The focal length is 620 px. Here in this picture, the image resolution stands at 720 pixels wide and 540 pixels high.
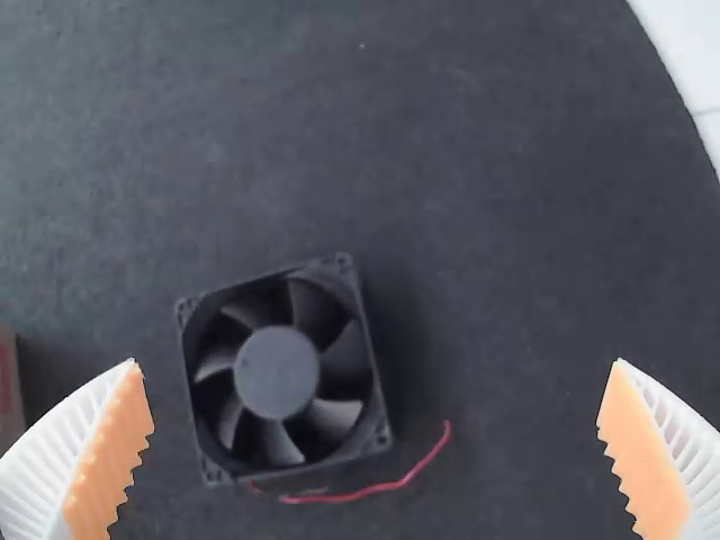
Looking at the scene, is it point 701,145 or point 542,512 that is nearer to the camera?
point 542,512

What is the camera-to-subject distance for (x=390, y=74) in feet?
1.182

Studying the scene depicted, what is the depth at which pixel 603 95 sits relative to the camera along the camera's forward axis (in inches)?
13.37

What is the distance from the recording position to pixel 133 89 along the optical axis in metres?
0.386

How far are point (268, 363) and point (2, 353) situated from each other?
7.47 inches

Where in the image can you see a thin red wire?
(372, 488)

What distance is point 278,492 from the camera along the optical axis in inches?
11.75

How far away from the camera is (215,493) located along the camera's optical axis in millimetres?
302

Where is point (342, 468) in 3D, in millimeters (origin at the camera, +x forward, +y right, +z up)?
(298, -13, -92)

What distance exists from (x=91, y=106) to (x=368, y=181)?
217mm

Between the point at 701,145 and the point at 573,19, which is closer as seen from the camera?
the point at 701,145

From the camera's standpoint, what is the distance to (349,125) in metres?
0.353

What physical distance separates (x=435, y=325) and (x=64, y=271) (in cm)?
23.3

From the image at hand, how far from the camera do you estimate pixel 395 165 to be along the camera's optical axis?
0.342 meters

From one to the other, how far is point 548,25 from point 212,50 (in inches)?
8.93

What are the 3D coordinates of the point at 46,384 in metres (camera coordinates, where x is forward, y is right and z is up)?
(0.332, -0.200, -0.063)

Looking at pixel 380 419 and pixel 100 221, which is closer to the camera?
pixel 380 419

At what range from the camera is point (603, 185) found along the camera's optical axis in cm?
32.3
